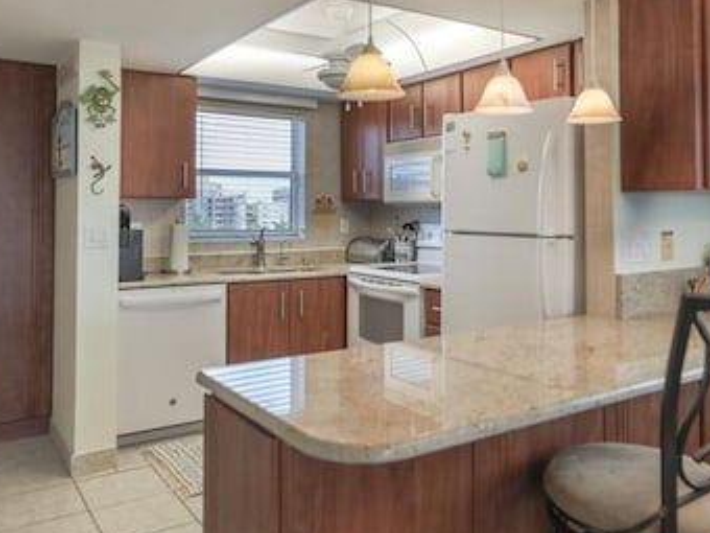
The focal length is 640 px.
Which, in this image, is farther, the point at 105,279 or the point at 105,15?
the point at 105,279

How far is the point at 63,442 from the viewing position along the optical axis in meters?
3.60

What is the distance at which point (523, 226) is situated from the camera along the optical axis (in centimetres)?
277

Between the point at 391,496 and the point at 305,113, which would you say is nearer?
the point at 391,496

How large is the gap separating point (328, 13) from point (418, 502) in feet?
9.29

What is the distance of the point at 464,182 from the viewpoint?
10.2 ft

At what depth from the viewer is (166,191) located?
13.3ft

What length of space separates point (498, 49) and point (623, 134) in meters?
1.34

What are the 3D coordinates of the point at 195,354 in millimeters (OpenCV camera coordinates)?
(-942, 504, 3888)

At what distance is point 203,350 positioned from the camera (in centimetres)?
390

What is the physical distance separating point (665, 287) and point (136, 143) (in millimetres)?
3053

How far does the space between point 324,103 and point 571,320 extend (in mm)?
3198

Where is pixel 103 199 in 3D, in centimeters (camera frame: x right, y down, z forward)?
(-130, -35, 332)

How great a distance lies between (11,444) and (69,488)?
31.3 inches

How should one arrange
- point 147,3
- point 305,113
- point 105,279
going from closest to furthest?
point 147,3 < point 105,279 < point 305,113

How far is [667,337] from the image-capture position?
220cm

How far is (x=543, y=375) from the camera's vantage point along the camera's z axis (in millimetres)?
1737

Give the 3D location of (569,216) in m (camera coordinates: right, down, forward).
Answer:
(0.90, -0.22, 2.66)

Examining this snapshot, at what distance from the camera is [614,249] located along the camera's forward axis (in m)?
2.53

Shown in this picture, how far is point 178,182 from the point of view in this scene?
4091mm

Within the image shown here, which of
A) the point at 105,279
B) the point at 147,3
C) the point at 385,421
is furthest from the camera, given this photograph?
the point at 105,279

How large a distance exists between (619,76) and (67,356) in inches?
119
